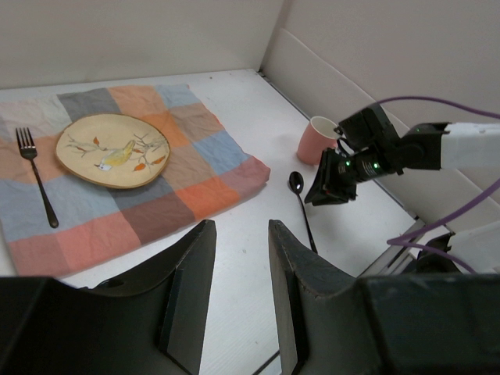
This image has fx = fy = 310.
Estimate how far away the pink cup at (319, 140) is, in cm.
76.3
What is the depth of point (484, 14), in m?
0.61
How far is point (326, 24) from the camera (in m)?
0.86
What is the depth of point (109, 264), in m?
0.46
